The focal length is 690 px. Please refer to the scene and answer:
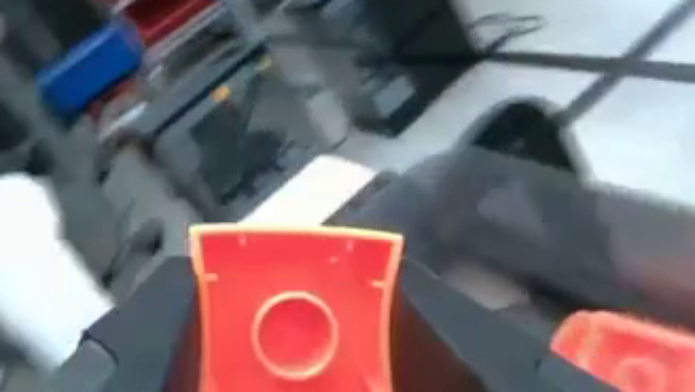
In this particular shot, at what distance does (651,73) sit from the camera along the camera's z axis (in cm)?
191.9

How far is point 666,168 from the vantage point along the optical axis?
63.77 inches

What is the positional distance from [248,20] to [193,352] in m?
3.05

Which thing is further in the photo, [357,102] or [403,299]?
[357,102]

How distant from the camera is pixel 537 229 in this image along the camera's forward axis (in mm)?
283

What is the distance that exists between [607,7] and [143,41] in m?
2.29

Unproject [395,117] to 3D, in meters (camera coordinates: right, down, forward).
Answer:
(0.145, -0.258, 2.274)

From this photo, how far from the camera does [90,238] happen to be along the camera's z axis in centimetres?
236.3

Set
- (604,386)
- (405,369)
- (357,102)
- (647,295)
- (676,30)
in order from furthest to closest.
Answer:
1. (357,102)
2. (676,30)
3. (647,295)
4. (405,369)
5. (604,386)

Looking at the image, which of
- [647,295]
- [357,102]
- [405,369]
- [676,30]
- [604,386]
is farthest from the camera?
[357,102]

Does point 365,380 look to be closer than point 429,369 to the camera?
No

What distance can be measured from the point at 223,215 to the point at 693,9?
4.821ft

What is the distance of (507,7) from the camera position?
2.62 m

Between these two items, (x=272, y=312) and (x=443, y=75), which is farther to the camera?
(x=443, y=75)

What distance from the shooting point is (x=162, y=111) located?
77.51 inches

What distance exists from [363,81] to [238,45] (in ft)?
1.44

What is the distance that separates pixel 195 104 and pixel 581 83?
109.7 cm

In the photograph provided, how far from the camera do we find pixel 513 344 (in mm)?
79

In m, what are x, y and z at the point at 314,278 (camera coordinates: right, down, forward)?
(-0.006, 0.013, 0.110)

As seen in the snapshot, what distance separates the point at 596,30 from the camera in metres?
2.21

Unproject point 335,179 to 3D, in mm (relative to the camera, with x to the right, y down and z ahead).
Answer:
(-10, -12, 484)

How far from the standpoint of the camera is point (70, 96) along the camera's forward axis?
3.27 m

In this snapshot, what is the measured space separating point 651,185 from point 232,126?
3.651 feet
